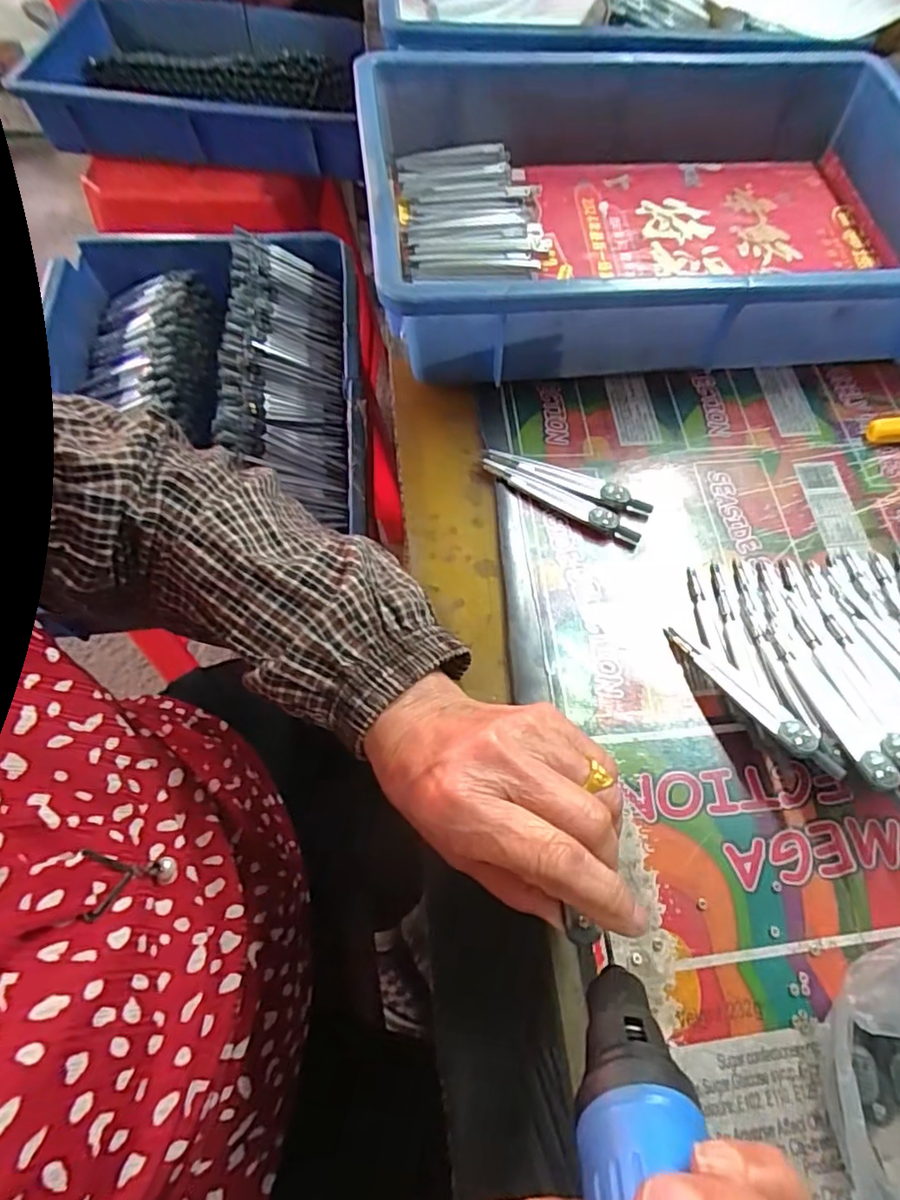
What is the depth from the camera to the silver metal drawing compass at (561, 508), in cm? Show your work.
Edges: (481, 467), (641, 540)
Physical span across the line of sight: about 10.9 cm
Apparent span = sqrt((641 - 481)^2 + (540 - 467)^2) = 176 px
Focal length: about 600 px
Distance = focal length * physical span / apparent span = 600 * 10.9 / 176 = 37.2 cm
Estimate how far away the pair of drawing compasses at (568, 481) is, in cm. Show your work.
Edges: (488, 450), (651, 514)
Physical span across the line of sight: about 11.0 cm
Apparent span = sqrt((651 - 488)^2 + (514 - 450)^2) = 175 px
Distance = focal length * physical span / apparent span = 600 * 11.0 / 175 = 37.7 cm
